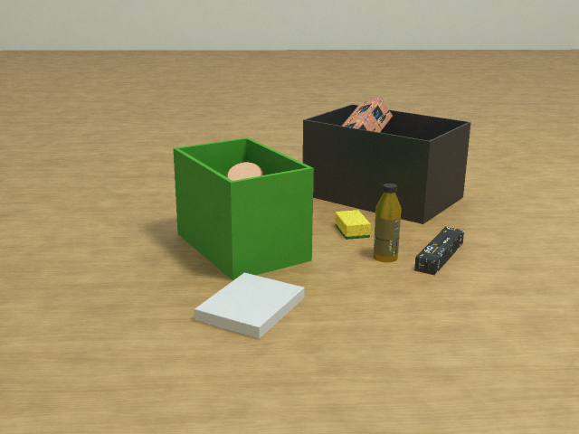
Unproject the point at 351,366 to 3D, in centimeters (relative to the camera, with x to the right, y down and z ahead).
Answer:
(10.5, 25.4, 118.6)

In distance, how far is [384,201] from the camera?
1541 mm

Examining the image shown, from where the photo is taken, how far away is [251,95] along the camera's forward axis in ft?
10.999

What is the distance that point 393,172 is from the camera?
1808 millimetres

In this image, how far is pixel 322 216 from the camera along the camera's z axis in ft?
6.063

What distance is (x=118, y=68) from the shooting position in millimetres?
4069

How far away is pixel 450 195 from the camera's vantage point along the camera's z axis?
6.267 feet

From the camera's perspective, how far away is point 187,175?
5.250ft

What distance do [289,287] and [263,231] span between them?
14.8cm

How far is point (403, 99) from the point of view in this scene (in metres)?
3.299

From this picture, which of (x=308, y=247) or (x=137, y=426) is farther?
(x=308, y=247)

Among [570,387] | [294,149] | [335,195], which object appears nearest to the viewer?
[570,387]

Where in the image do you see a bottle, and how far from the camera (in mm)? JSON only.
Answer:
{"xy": [387, 225], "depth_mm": 1548}

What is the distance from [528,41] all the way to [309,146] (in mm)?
3573

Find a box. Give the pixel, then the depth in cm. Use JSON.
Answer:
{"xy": [250, 305], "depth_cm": 133.5}

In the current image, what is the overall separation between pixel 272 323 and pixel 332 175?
0.709 metres

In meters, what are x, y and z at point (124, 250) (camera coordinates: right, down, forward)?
(-0.386, 0.077, 1.635)

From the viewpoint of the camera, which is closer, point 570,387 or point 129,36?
point 570,387

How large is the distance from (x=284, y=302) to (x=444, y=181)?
0.710m
